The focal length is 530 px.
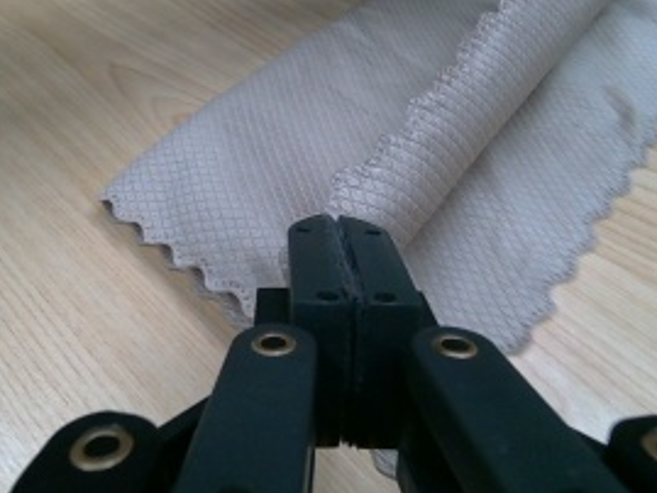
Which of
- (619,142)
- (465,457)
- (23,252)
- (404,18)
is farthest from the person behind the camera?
(404,18)

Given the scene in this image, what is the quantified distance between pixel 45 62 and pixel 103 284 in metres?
0.123

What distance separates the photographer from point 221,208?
6.23 inches

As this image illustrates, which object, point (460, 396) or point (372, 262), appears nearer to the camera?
point (460, 396)

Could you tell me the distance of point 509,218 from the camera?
0.541ft

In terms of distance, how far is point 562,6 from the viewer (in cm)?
19.4

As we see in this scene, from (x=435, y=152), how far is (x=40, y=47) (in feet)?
0.588

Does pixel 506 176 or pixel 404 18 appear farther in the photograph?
pixel 404 18

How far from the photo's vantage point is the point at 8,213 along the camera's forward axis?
16.6 centimetres

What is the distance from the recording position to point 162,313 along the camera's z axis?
0.476ft

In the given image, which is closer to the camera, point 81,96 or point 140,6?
point 81,96

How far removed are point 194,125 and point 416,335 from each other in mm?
129

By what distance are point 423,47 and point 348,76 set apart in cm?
3.5

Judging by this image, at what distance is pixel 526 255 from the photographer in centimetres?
15.3

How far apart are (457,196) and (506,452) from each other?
123mm

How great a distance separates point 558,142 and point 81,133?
16.7 centimetres

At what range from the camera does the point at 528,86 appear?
18.5 cm

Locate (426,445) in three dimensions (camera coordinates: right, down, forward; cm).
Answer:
(1.3, 2.7, 7.2)

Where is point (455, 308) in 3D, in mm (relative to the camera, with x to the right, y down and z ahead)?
(32, 16, 139)

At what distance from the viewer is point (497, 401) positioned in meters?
0.063

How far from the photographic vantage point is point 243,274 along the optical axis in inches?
5.58

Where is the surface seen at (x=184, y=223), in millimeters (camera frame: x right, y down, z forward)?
(-43, -7, 156)

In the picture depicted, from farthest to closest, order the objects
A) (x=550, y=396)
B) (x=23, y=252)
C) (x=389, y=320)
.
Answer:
(x=23, y=252)
(x=550, y=396)
(x=389, y=320)
